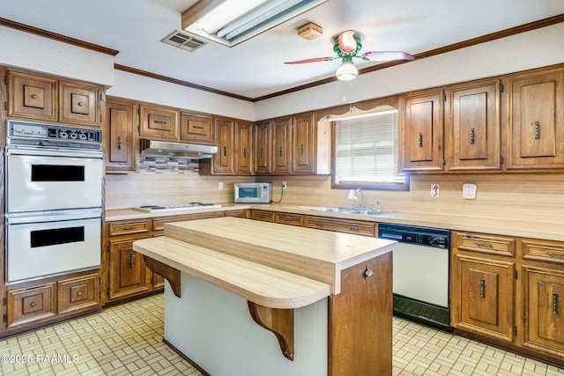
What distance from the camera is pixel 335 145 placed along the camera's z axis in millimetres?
4234

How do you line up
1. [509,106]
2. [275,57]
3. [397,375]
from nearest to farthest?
[397,375]
[509,106]
[275,57]

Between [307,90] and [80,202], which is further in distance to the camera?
[307,90]

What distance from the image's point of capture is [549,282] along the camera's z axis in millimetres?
2146

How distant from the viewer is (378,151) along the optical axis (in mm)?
3809

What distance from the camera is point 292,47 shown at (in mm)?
2910

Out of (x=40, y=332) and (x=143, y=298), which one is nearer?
(x=40, y=332)

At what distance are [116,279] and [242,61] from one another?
2625mm

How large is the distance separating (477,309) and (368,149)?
2.10m

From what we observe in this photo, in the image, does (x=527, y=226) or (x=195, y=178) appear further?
(x=195, y=178)

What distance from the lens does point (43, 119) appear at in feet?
8.79

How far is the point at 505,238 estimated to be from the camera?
2.31 meters

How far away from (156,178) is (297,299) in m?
3.40

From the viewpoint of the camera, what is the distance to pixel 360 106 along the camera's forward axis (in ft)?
12.0

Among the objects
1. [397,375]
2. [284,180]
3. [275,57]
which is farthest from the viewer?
[284,180]

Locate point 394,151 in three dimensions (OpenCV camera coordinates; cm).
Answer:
(133, -44, 365)

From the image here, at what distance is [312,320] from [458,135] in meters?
2.34

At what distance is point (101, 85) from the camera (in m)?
3.01

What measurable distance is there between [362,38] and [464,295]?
2334 millimetres

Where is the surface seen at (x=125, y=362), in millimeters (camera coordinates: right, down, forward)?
(-1119, 1248, 2211)

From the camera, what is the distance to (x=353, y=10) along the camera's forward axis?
2.26 m

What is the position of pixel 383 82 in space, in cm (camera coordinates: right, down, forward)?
(111, -116, 338)

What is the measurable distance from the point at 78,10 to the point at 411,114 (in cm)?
303
